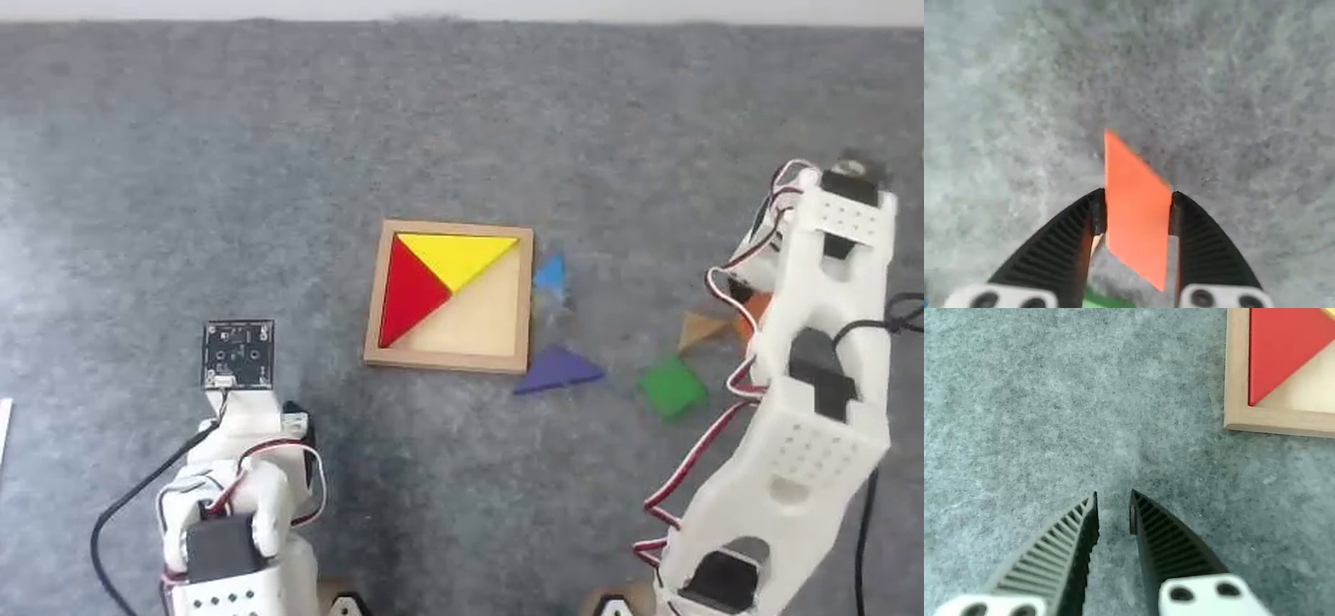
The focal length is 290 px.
Q: What's the range from the camera to the orange parallelogram at (1136, 205)? Tell me briefly.
A: 118 mm from the camera.
Q: So how far away from us is pixel (1231, 69) in this picture? Tell me briefly.
A: Estimated at 113 mm.
Q: how far away is pixel (1294, 174) from the camera in this shot
Tell me briefly.
A: It's 130 mm away.
Q: Does pixel (984, 296) or pixel (1321, 115) sit farther from the camera? Tell me briefly.
A: I'd go with pixel (1321, 115).
Q: Pixel (1046, 237) — depth? Tell me briefly.
A: 95 mm from the camera.
Q: Now find how far pixel (1131, 222) is from pixel (1229, 145). Tell me briefly.
A: Close to 54 mm.
Q: Tell me how far into the scene pixel (1131, 222) sits, measured from the camera. Tell me briefly.
A: Its depth is about 120 mm.
Q: Pixel (1229, 145) — depth? Tell me briefly.
A: About 126 mm from the camera.
